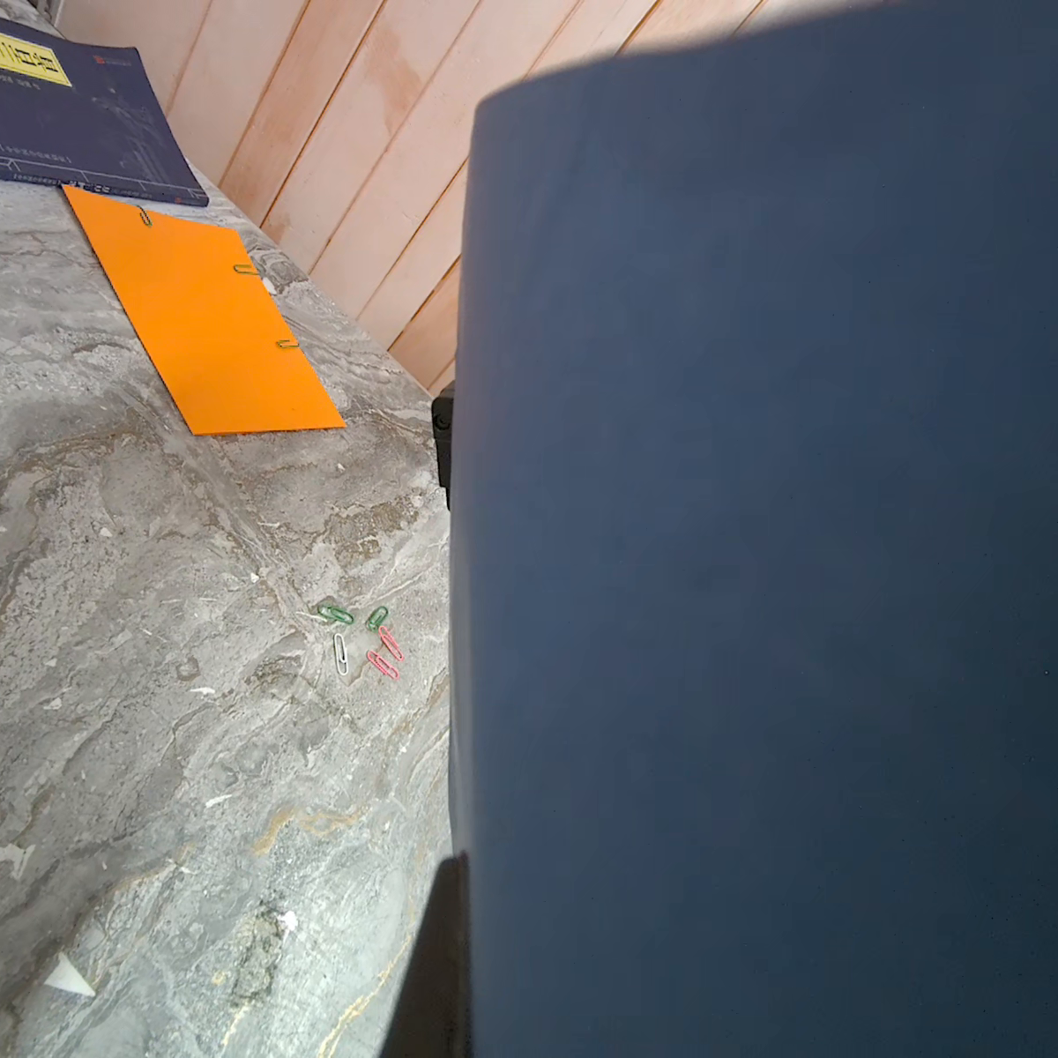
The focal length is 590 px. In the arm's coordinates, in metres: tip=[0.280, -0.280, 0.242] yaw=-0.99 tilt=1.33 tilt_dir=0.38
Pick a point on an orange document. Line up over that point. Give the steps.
Orange document: pixel (230, 361)
Going straight down, the gripper lands at: (90, 1049)
Gap right in the picture ~ -0.064 m (measured in the arm's xy plane; from this camera angle, the point appears right of the landing spot)
Gap up in the picture ~ 0.383 m
Picture right, in the arm's axes = (cos(yaw), sin(yaw)) = (cos(-0.99), sin(-0.99)) = (0.549, -0.836)
Picture up, in the arm's axes = (-sin(yaw), cos(yaw)) = (0.836, 0.549)
Move = gap right * picture right + gap up * picture up = -0.064 * (0.549, -0.836) + 0.383 * (0.836, 0.549) = (0.285, 0.264) m
New position = tip + move = (0.280, -0.280) + (0.285, 0.264) = (0.565, -0.016) m
Distance to move = sqrt(0.285**2 + 0.264**2) = 0.388 m
Already lined up (within 0.02 m)? 0.388 >= 0.02, so no
